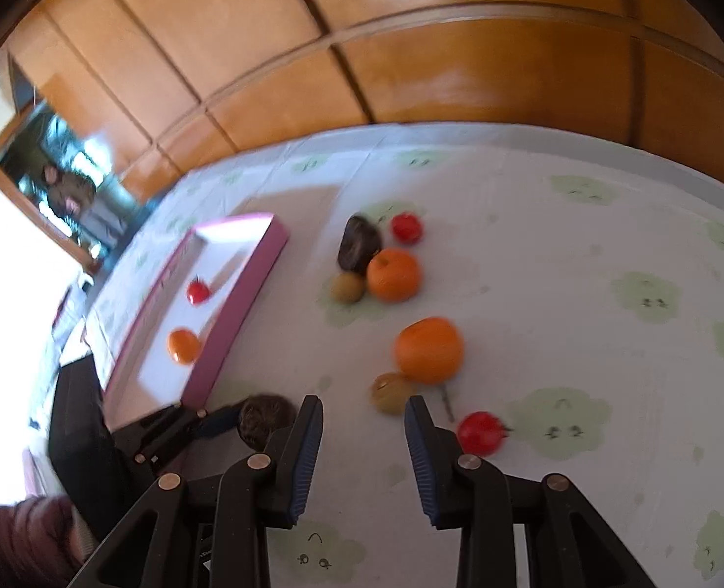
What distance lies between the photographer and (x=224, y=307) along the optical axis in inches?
9.98

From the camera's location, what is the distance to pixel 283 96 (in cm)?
44.5

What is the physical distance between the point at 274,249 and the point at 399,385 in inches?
7.94

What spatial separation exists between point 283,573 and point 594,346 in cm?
25.9

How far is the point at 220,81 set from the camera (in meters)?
0.445

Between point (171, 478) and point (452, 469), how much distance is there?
0.258 ft

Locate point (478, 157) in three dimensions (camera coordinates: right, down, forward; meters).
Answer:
(0.125, -0.150, 0.286)

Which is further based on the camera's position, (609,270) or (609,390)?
(609,270)

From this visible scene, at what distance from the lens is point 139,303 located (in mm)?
426

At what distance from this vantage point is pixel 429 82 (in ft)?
1.079

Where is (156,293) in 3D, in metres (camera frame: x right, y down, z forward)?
(-0.284, -0.008, 0.350)

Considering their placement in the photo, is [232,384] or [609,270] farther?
[232,384]

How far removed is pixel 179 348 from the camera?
0.251 m

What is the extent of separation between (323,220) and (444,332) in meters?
0.202

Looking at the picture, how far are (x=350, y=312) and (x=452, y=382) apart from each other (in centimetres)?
9.8

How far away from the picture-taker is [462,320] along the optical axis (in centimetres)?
19.9

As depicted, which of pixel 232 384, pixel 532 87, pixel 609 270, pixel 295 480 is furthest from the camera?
pixel 532 87

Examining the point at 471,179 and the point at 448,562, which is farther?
the point at 471,179

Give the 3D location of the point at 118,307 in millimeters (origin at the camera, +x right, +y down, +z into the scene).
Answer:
(-505, 13, 480)

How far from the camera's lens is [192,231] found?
0.390m

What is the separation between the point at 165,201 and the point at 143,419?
0.791 m

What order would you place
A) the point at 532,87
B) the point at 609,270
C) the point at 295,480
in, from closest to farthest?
the point at 295,480 < the point at 609,270 < the point at 532,87

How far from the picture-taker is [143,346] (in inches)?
13.06
